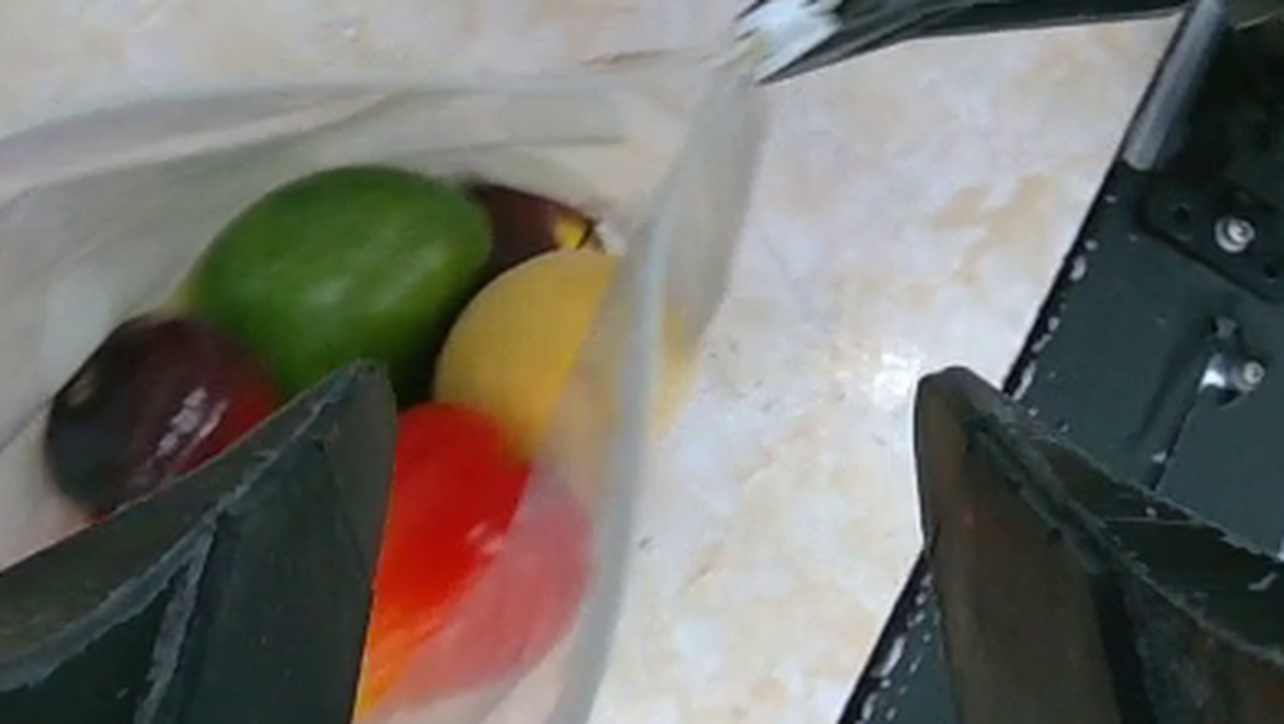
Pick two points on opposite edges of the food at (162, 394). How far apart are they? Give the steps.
Actual size ≈ 4.7 cm
Endpoints: (47, 462), (245, 347)
Size in the image = √((245 − 47)² + (462 − 347)²) = 229 px
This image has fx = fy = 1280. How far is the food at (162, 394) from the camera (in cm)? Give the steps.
Depth = focal length × actual size / size in the image = 1280 × 4.7 / 229 = 26.3 cm
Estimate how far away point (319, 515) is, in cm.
11.8
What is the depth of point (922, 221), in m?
0.470
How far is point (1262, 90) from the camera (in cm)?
49.4
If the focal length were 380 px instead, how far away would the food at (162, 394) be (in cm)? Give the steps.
Depth = focal length × actual size / size in the image = 380 × 4.7 / 229 = 7.8 cm
